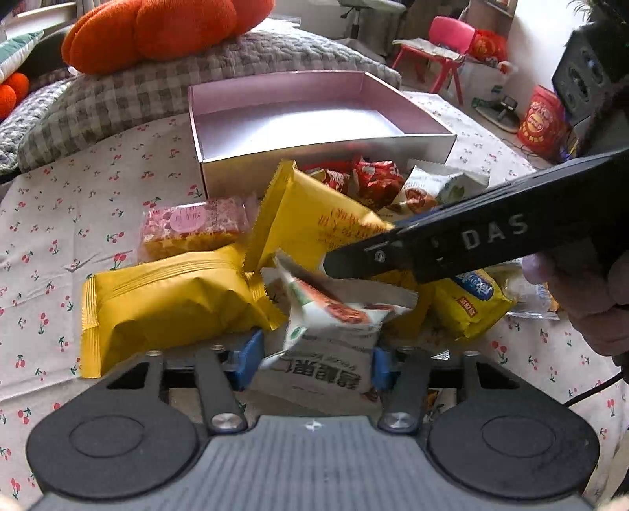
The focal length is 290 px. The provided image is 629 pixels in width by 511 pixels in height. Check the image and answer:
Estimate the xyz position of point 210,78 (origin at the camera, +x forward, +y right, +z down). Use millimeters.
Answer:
(322, -139, -258)

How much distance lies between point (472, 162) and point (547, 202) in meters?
0.31

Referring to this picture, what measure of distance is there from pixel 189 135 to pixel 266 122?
0.09 metres

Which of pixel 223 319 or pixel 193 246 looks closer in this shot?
pixel 223 319

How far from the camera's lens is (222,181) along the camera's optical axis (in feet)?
0.68

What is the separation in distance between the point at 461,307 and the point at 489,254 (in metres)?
0.10

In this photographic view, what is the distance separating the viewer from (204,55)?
1.041 ft

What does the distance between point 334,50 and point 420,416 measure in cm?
50.7

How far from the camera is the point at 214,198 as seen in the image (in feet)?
0.70

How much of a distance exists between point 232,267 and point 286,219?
0.04 metres

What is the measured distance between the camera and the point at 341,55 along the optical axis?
384 millimetres

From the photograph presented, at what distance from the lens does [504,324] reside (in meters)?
0.18

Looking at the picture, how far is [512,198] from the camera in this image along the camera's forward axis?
0.07 metres

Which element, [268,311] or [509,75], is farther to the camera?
[509,75]

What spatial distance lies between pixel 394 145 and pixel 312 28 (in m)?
2.30

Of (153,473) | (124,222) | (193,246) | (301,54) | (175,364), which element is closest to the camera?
(153,473)

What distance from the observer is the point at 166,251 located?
0.18 m

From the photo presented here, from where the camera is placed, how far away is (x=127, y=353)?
13.0 centimetres

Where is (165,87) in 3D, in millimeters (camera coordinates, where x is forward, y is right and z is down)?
(302, -196, -241)

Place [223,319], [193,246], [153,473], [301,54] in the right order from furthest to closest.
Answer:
[301,54]
[193,246]
[223,319]
[153,473]

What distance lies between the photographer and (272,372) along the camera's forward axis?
12.9cm

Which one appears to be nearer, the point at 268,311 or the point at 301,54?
the point at 268,311

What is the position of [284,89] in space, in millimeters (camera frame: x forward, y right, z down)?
(340, -38, -239)
